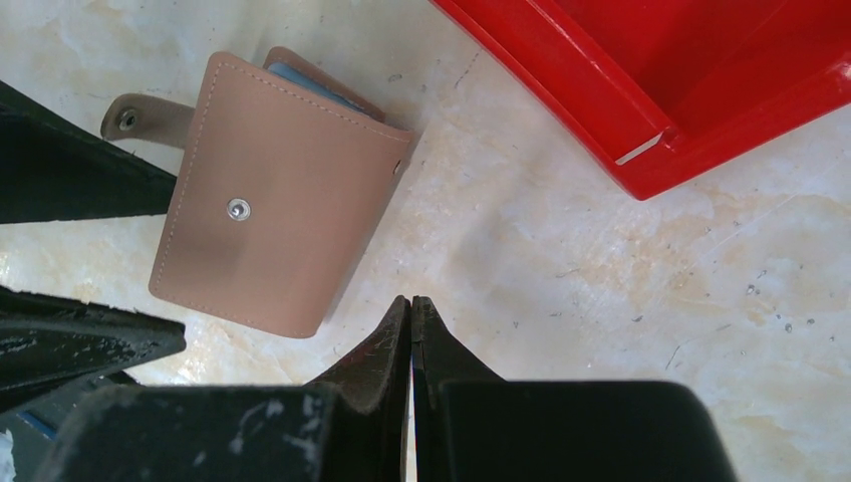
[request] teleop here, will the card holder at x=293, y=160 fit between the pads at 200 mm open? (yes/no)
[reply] yes
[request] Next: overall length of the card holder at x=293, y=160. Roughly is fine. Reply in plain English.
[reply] I make the card holder at x=293, y=160 about 115 mm.
